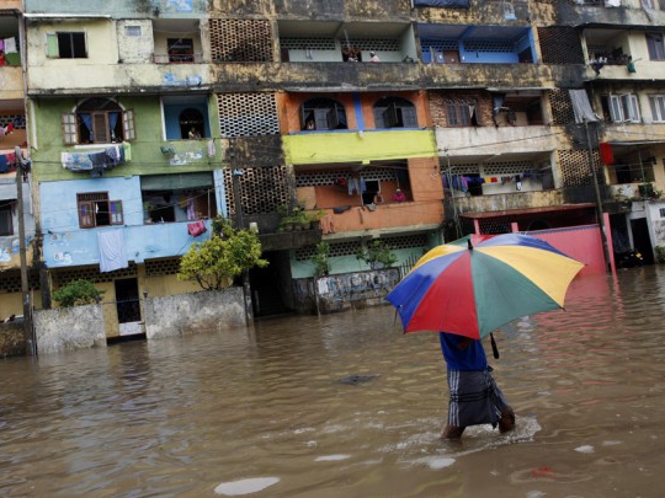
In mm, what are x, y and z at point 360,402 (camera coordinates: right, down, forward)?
(295, 1641, 5818)

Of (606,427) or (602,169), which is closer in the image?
(606,427)

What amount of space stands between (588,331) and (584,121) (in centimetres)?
2293

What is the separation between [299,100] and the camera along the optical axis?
981 inches

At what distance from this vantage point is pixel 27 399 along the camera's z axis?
8533 millimetres

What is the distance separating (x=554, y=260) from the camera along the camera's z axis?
151 inches

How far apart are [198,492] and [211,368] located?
19.7ft

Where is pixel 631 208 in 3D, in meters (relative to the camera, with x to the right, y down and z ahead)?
(15.42, -2.10, 28.24)

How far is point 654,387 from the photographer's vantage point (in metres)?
5.02

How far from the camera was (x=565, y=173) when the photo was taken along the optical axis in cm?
2802

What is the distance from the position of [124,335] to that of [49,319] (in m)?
6.23

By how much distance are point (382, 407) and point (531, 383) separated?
5.46 feet

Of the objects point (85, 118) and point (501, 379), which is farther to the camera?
point (85, 118)

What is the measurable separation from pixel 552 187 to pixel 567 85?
5.45 m

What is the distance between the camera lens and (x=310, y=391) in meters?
6.72

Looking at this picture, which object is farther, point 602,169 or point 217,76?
point 602,169

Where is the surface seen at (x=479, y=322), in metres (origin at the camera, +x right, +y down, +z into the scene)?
(0.91, 0.46, 3.39)

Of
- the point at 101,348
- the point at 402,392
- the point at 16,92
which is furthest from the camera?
the point at 16,92

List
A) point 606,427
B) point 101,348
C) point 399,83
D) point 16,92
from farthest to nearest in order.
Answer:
point 399,83, point 16,92, point 101,348, point 606,427

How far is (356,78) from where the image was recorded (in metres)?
25.2

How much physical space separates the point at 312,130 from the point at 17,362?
14.9 m

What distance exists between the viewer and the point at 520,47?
2948 cm

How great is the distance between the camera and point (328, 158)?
24.5 meters
